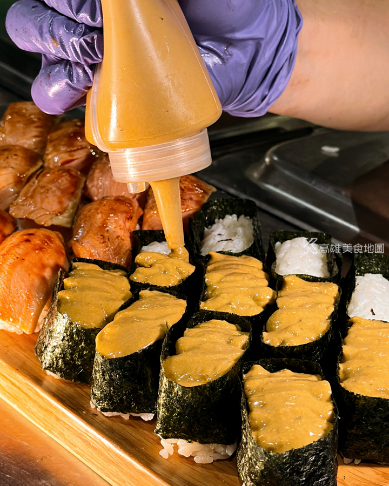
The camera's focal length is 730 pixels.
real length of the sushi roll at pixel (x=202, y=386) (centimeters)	5.5
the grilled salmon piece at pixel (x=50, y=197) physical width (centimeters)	3.3
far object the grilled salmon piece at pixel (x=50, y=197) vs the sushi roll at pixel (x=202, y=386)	grilled salmon piece
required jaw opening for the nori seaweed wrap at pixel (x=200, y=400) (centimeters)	3.0
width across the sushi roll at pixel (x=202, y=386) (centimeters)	3.0
